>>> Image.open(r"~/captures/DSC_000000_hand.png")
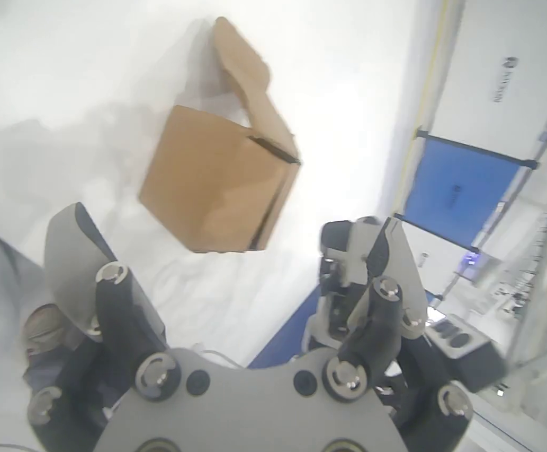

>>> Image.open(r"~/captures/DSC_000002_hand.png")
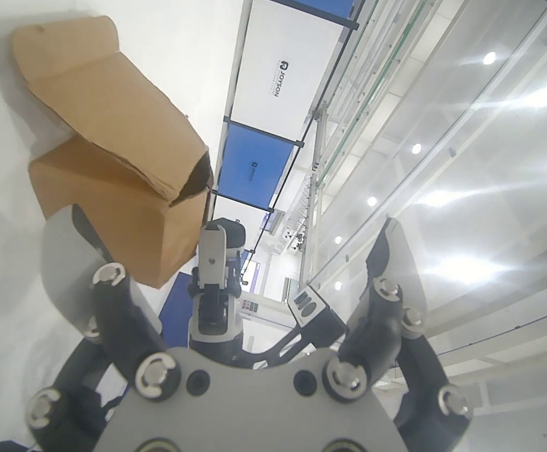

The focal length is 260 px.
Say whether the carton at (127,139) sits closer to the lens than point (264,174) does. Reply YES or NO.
YES
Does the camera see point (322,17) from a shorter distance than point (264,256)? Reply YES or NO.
YES
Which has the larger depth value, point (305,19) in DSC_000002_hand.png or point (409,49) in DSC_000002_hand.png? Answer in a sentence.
Of the two, point (305,19) in DSC_000002_hand.png and point (409,49) in DSC_000002_hand.png, the farther is point (409,49) in DSC_000002_hand.png.
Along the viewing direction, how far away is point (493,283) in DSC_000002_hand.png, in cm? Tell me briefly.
The depth of point (493,283) in DSC_000002_hand.png is 447.7 cm.
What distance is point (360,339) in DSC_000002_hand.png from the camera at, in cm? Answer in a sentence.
In camera coordinates, point (360,339) in DSC_000002_hand.png has a depth of 7.5 cm.
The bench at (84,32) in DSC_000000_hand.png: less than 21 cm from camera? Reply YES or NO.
YES
